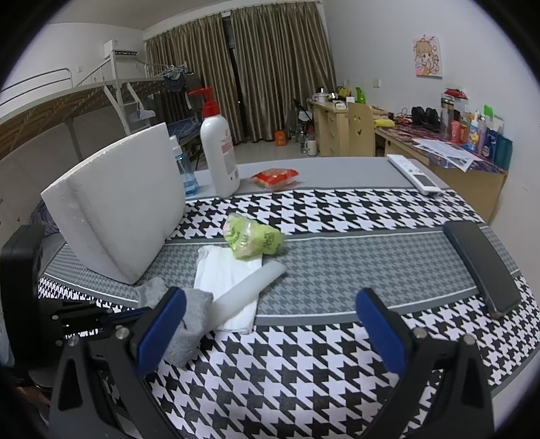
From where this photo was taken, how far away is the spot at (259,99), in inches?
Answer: 122.4 in, roughly.
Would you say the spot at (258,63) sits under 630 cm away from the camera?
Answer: Yes
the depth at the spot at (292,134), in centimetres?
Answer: 326.8 cm, roughly.
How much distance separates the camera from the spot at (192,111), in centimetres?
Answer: I'd estimate 304.5 cm.
